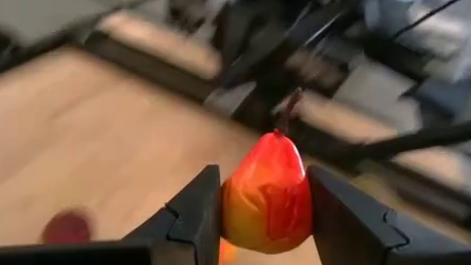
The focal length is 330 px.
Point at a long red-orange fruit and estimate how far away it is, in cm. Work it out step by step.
Position in the image: (265, 189)
Endpoints: (266, 135), (266, 253)
Size in the image = 253 − 135 = 118 px
True size ≈ 3.4 cm
Distance from the camera = focal length × true size ÷ size in the image = 330 × 3.4 ÷ 118 = 9.5 cm
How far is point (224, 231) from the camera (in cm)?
9.3
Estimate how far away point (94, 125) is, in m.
0.46
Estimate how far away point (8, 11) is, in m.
2.28
